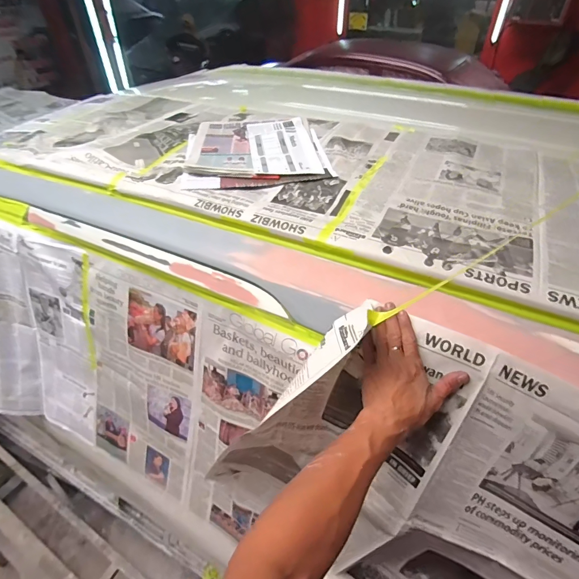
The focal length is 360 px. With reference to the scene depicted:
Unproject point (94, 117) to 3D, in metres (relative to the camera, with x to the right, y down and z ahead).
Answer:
(-0.618, -0.546, 1.140)

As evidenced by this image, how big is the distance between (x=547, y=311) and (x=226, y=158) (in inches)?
27.07

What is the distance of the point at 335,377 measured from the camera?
554 mm

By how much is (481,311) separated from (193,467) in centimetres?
70.2

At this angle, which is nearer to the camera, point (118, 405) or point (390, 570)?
point (390, 570)

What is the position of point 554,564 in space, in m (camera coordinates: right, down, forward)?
(0.375, 0.389, 0.508)

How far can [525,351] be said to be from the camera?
494 millimetres

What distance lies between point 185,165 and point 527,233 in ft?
2.219

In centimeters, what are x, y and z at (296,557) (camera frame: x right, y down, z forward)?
(0.6, 23.2, 31.1)

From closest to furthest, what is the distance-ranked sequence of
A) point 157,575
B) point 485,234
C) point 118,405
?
point 485,234
point 118,405
point 157,575

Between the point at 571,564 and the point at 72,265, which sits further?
the point at 72,265

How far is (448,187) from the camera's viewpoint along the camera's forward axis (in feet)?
2.334

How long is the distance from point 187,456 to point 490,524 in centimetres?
61.0

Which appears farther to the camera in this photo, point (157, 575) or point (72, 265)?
point (157, 575)

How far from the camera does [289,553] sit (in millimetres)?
309

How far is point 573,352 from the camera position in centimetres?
47.1

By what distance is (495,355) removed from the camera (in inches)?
18.89

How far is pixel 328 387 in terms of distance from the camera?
1.826ft

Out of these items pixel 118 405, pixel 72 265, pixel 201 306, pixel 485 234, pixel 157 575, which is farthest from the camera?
pixel 157 575

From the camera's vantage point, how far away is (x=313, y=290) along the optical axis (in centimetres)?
57.4

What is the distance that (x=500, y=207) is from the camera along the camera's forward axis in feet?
2.162

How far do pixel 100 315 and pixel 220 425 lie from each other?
1.193 feet

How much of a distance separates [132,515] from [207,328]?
57.11 inches
